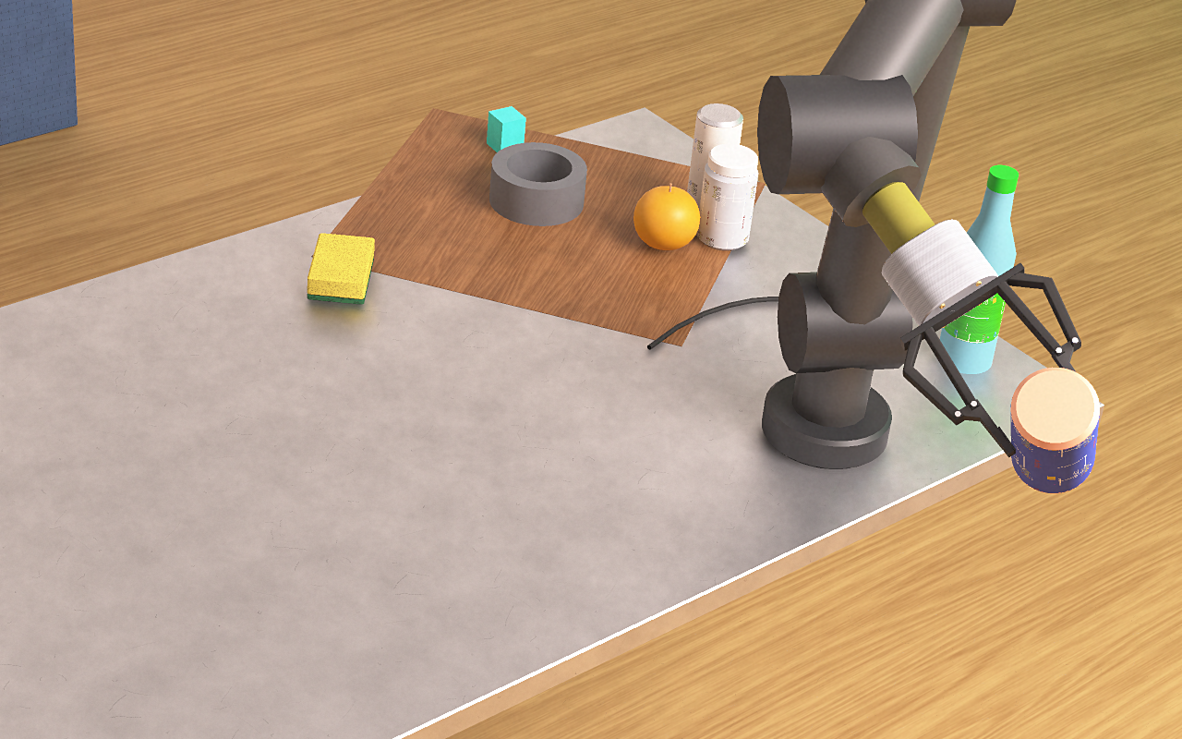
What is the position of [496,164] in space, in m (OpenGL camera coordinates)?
(-0.109, 0.235, -2.652)

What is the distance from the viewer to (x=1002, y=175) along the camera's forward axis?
2.353 metres

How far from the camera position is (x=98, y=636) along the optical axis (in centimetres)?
200.5

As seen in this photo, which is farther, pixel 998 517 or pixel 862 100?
pixel 998 517

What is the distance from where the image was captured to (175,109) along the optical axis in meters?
4.499

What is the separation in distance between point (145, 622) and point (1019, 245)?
2.652 meters

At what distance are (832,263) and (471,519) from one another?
421 millimetres

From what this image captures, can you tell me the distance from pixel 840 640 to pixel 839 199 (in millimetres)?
1586

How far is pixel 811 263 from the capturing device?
2625mm

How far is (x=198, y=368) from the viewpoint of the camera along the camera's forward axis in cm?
235.1

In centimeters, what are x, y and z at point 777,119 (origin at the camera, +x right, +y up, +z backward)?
(15.3, 20.5, -189.3)

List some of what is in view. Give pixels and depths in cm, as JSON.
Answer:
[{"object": "jar", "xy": [728, 197], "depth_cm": 258.4}]

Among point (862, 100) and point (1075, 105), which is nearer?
point (862, 100)

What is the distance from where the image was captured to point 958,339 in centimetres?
244.5

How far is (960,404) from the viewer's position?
2.417 metres

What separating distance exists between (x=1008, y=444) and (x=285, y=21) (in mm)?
3306

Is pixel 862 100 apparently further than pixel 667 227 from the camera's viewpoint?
No

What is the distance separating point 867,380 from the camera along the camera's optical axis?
2.287m
